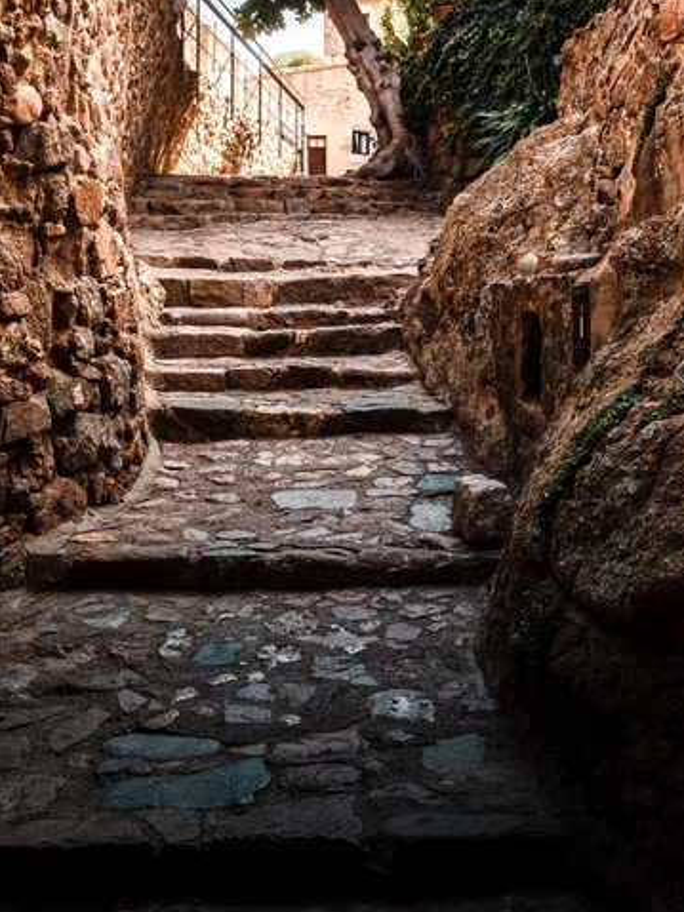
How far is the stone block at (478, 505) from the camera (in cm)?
443.8
